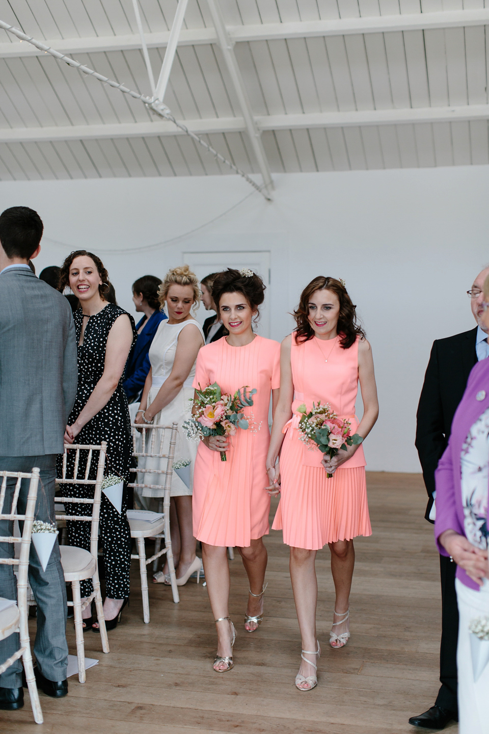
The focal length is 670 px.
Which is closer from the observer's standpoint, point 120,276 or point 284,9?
point 284,9

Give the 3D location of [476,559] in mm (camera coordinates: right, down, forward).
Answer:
(507, 422, 1473)

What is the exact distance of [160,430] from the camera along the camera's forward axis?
4328 millimetres

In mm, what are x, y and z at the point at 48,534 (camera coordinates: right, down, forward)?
(-770, 658, 2646)

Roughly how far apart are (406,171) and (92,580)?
6.13 m

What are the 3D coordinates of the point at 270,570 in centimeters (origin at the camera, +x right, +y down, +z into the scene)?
(17, 134, 445)

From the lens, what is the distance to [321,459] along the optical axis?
9.80 feet

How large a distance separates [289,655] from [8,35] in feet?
21.3

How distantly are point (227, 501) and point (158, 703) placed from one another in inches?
34.4

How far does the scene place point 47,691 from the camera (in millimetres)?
2771

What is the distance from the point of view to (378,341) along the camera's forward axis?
7.89 m

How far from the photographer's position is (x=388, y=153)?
24.9 ft

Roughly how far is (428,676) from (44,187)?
762 cm

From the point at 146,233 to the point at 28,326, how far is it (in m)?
5.93

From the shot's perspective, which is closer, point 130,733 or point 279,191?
point 130,733

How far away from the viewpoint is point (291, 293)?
8.09 meters

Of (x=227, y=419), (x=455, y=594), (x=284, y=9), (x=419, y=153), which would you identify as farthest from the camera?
(x=419, y=153)

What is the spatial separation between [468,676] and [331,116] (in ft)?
21.8

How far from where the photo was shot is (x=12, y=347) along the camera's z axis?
2664 mm

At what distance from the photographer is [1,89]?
7.71 metres

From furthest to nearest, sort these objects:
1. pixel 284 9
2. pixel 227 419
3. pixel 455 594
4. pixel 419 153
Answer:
1. pixel 419 153
2. pixel 284 9
3. pixel 227 419
4. pixel 455 594

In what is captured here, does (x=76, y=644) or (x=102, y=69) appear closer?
(x=76, y=644)

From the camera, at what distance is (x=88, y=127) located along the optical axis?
7.89 m
